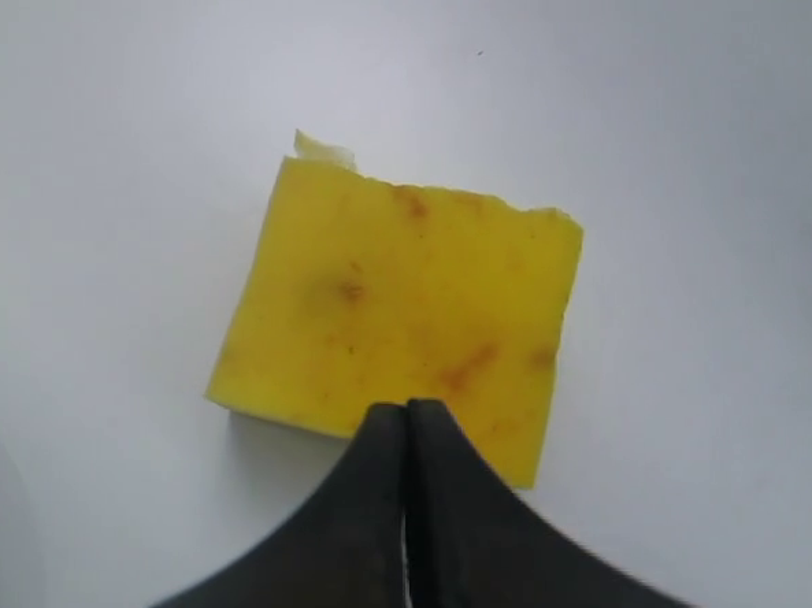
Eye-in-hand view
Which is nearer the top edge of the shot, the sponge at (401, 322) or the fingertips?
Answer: The sponge at (401, 322) is closer to the top edge than the fingertips.
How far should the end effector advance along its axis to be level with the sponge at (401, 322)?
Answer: Looks like 4.8 in.
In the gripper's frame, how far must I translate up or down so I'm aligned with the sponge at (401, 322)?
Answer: The gripper should go 0.8 in down.
